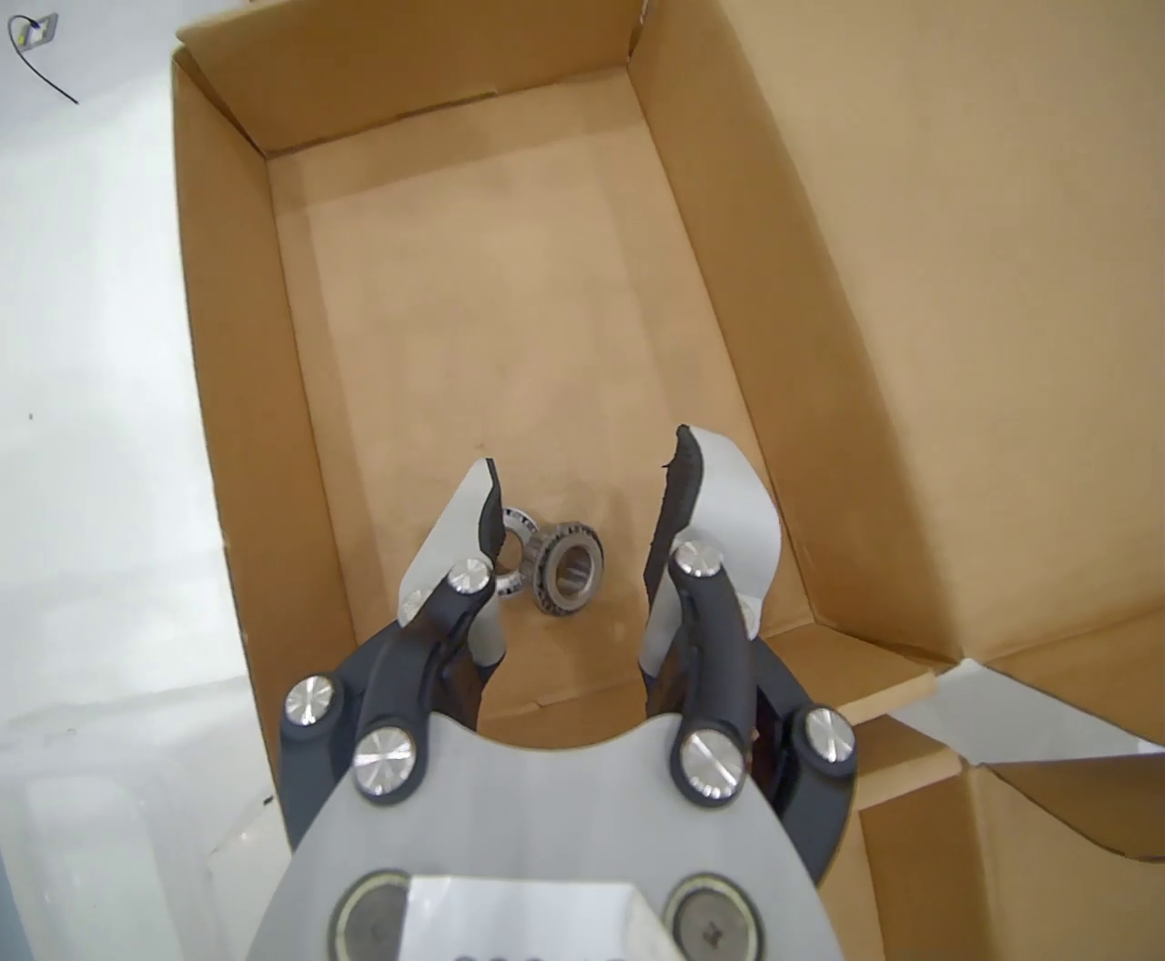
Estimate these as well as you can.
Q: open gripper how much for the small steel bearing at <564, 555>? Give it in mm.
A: 32 mm
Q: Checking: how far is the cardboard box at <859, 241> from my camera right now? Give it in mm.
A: 139 mm
